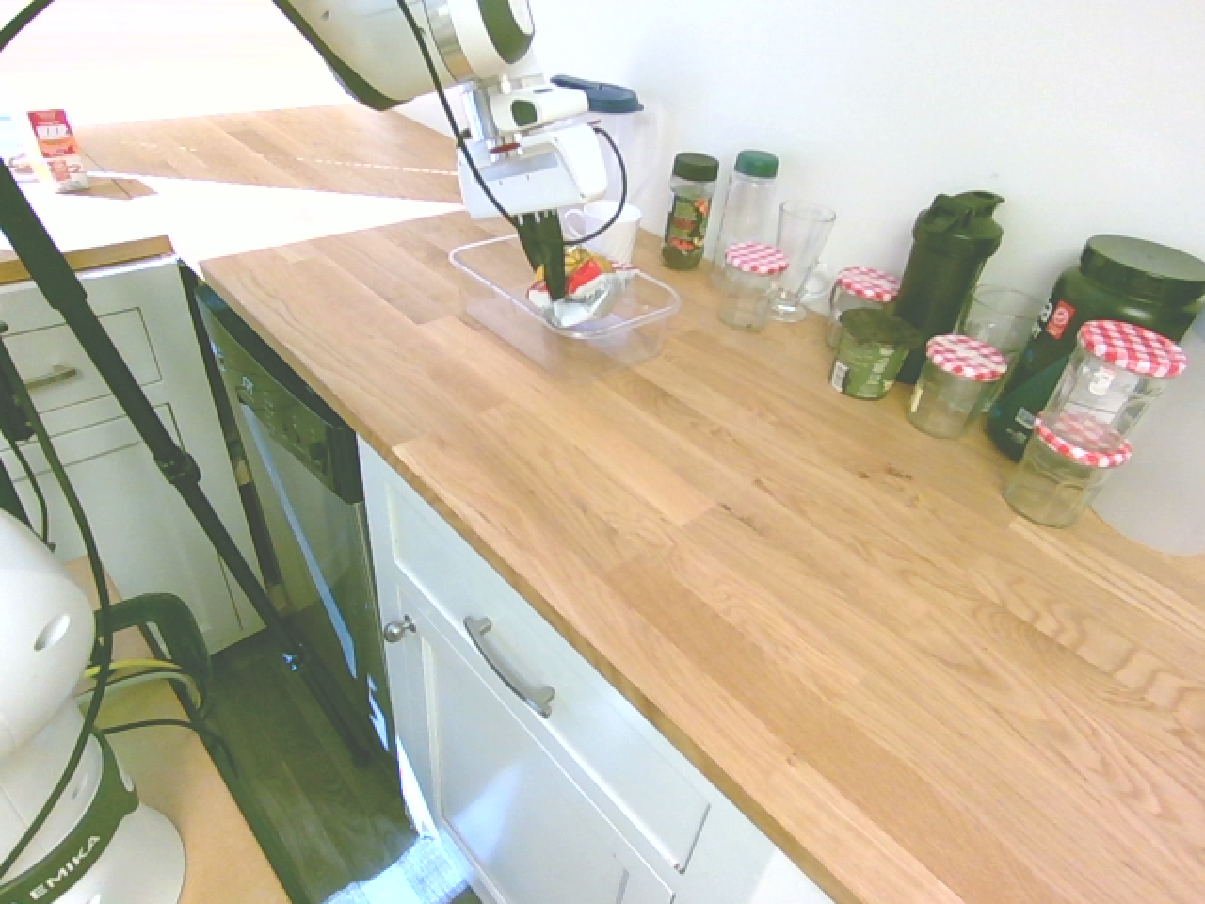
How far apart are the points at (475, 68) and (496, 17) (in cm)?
4.7
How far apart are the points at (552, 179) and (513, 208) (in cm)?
7.6
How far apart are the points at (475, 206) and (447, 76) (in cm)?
19.3
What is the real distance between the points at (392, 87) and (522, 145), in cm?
13.8
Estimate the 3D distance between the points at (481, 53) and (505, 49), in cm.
2.2
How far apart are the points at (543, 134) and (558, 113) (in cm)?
2.4
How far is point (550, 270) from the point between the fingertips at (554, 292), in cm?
3.2
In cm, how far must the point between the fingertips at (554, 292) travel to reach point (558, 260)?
3.8
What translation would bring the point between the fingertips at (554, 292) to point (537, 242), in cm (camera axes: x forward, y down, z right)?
-3.4, -4.8, -1.6
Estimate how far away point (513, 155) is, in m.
0.752
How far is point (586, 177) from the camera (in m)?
0.706
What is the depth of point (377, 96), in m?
0.657
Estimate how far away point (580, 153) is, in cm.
70.0
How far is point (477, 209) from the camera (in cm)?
82.9
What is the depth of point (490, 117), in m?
0.716
